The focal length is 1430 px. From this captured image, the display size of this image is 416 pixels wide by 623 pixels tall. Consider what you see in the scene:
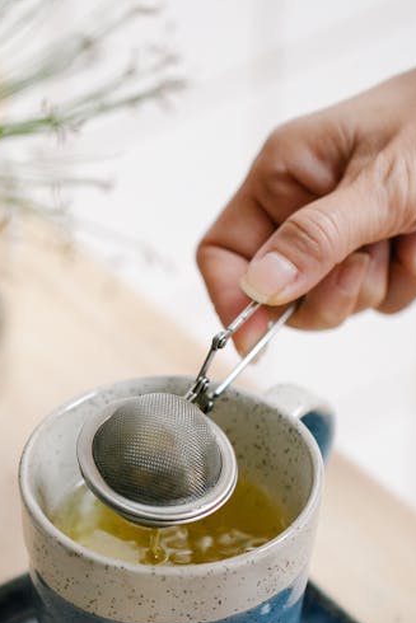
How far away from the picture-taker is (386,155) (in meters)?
0.78

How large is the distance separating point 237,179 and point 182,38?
0.55ft

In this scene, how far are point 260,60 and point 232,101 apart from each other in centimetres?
4

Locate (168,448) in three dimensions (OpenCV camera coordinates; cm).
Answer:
(-2, 6, 59)

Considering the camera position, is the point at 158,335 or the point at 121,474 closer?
the point at 121,474

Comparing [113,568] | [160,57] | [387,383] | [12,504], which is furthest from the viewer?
[387,383]

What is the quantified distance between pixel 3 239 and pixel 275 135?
172 mm

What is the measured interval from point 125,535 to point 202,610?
10 centimetres

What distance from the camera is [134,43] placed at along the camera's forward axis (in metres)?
1.21

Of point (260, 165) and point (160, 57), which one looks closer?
point (260, 165)

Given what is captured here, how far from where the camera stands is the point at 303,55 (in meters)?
1.34

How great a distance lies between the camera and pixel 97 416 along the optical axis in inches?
23.9

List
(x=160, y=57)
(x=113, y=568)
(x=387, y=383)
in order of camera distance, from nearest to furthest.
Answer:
1. (x=113, y=568)
2. (x=160, y=57)
3. (x=387, y=383)

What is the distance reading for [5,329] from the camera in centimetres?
84

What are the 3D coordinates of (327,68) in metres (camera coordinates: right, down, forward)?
(0.11, -0.22, 1.36)

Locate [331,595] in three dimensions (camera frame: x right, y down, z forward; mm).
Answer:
(63, 143, 717)

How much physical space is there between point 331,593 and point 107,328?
256mm

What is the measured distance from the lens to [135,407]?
0.60 metres

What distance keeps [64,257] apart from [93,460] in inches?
14.4

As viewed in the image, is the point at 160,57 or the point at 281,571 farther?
the point at 160,57

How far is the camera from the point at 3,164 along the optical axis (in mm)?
612

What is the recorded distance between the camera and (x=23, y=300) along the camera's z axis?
923 mm

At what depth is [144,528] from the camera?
2.06 feet
